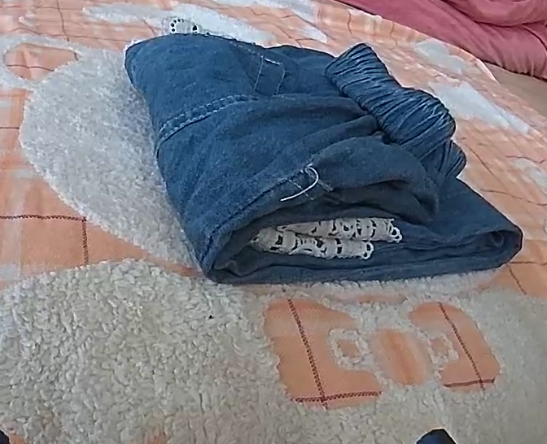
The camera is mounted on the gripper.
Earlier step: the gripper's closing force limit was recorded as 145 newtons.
- Need depth of the blanket located at (72, 346) from the camera.
- The camera is 14.3 cm from the blanket located at (72, 346).
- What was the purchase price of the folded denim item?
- The price of the denim item cannot be determined from the photo.
- Between the spot at pixel (115, 171) and the spot at pixel (203, 223), which is further from where the shot was taken?
- The spot at pixel (115, 171) is deeper.
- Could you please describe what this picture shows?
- The picture shows a folded blue denim item with white lace trim resting on an orange and white patterned cover with fluffy areas, with pink fabric in the upper right corner.
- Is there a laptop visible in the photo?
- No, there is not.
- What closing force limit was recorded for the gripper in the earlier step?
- The recorded closing force limit was 145 newtons.
